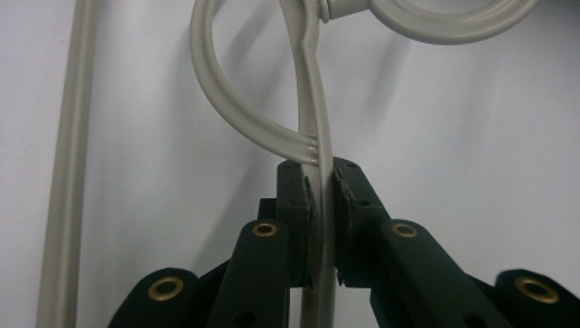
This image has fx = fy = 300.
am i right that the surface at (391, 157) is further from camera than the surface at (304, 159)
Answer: Yes.
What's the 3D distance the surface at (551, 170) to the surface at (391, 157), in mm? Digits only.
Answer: 85
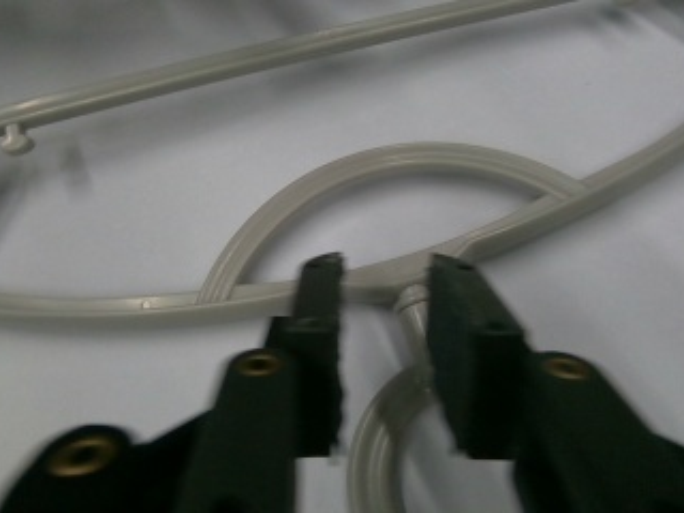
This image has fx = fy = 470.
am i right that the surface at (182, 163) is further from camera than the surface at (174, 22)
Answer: No.
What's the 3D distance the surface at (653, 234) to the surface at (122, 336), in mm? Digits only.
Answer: 170
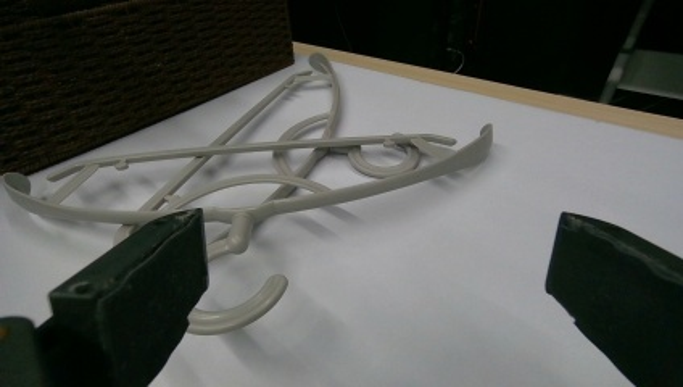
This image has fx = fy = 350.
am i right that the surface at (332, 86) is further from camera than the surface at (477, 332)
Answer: Yes.
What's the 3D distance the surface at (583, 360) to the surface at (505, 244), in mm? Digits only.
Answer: 79
